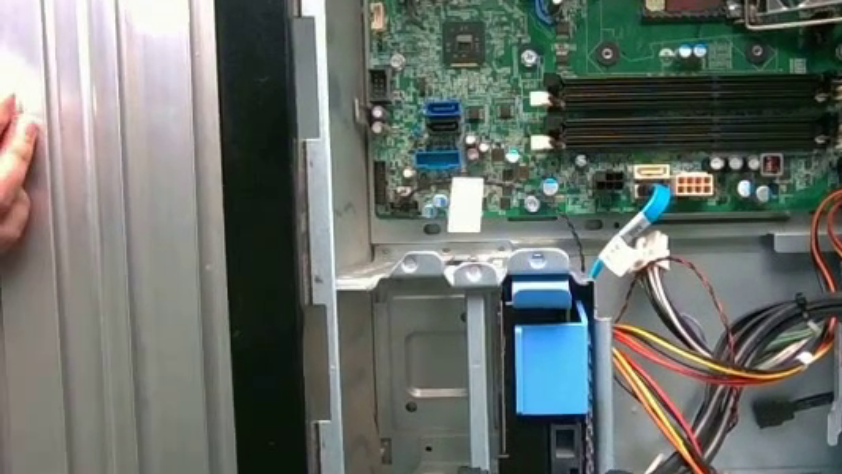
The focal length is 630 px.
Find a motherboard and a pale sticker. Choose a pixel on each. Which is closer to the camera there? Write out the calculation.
Motherboard: at (632, 29), depth ≈ 31.3 cm
Pale sticker: at (466, 203), depth ≈ 25.7 cm
Depths: 25.7 < 31.3
Closer to the camera: pale sticker
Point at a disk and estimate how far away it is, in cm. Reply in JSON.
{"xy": [552, 394], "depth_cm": 18.0}
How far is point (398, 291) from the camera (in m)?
0.335
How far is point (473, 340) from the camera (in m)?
0.184
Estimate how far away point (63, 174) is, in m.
0.337
